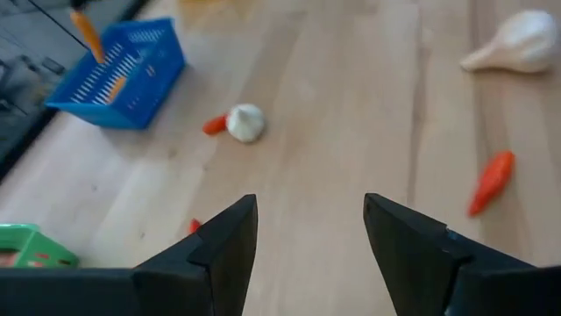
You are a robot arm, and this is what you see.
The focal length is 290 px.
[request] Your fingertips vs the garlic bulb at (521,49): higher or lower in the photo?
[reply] lower
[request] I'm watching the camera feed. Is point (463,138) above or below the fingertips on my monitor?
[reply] above
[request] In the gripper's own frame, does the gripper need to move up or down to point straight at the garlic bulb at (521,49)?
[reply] up
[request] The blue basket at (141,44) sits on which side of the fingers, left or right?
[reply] left
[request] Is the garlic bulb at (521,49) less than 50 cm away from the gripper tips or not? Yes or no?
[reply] yes
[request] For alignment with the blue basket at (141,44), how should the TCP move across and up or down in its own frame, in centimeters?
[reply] 21.4 cm to the left, then 7.5 cm up
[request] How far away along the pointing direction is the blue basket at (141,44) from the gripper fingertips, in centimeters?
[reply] 34.1 cm
